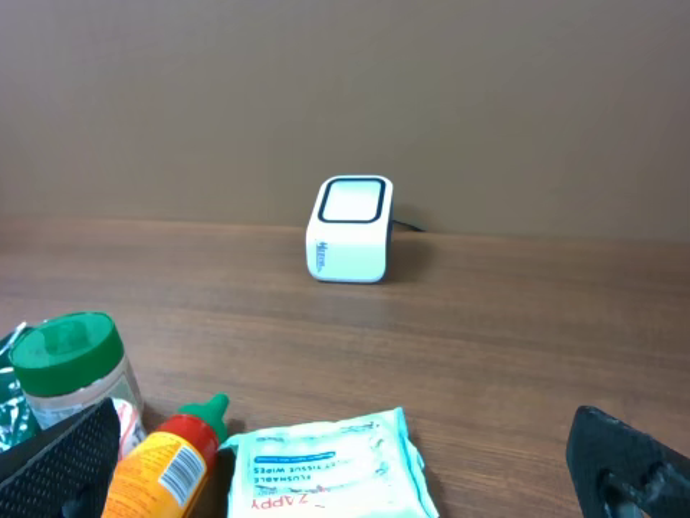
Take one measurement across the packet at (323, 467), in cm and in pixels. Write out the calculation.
Physical span ≈ 11.0 cm
Edges: (235, 473), (423, 462)
Span in the image = √((423 - 235)² + (473 - 462)²) = 188 px
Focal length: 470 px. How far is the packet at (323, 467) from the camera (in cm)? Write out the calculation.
Depth = focal length × physical span / span in the image = 470 × 11.0 / 188 = 27.5 cm
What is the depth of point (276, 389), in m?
0.376
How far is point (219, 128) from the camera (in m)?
0.654
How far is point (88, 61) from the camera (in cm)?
66.6
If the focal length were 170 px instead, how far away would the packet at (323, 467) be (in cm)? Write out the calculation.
Depth = focal length × physical span / span in the image = 170 × 11.0 / 188 = 9.9 cm
